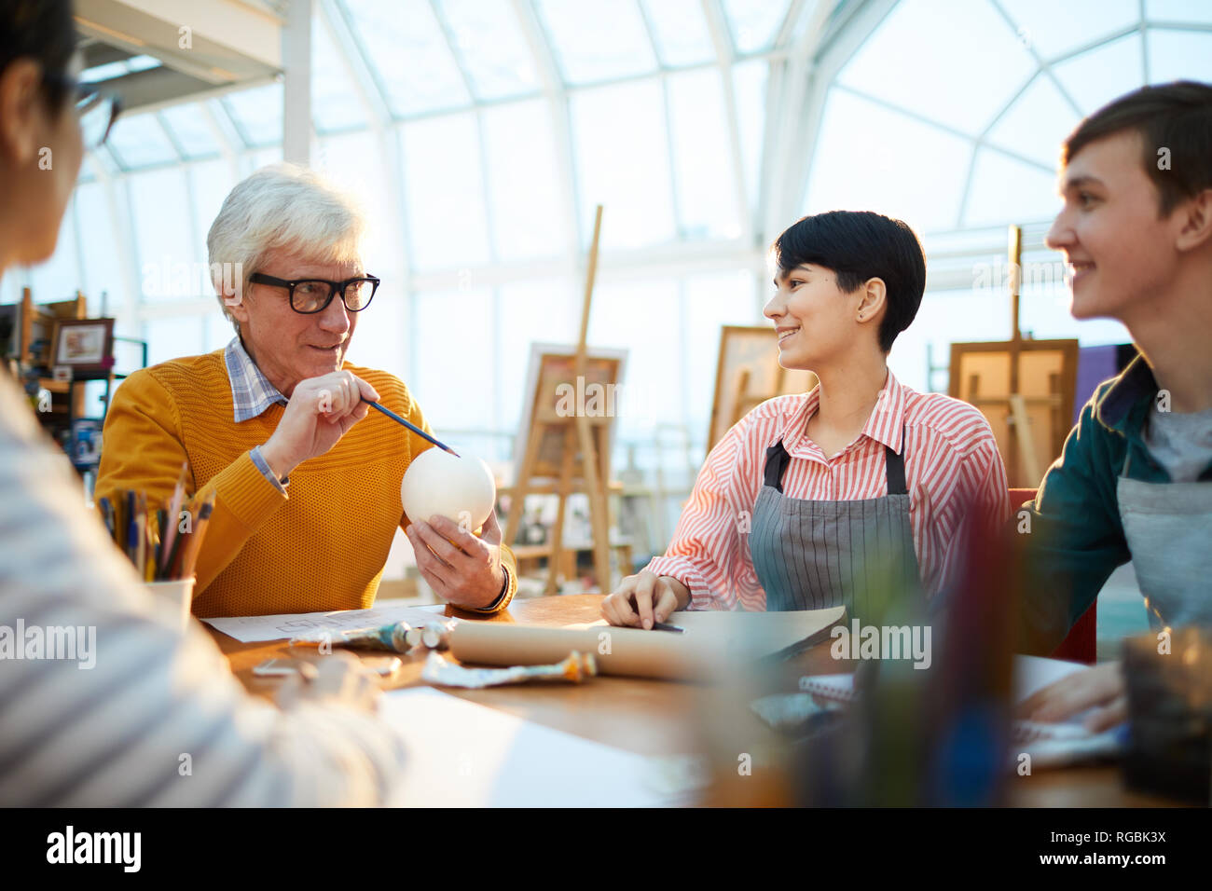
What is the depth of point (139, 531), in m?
0.793
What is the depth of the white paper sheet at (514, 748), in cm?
64.5
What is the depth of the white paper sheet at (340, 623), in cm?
132.8
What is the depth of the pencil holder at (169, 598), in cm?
82.2
